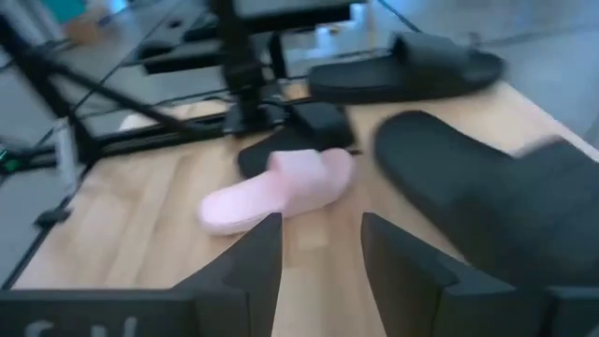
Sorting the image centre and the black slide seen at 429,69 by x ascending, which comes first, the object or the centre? The centre
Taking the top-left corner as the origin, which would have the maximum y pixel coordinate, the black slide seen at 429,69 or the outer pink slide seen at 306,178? The outer pink slide
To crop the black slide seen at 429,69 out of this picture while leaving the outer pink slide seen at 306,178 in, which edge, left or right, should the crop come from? Right
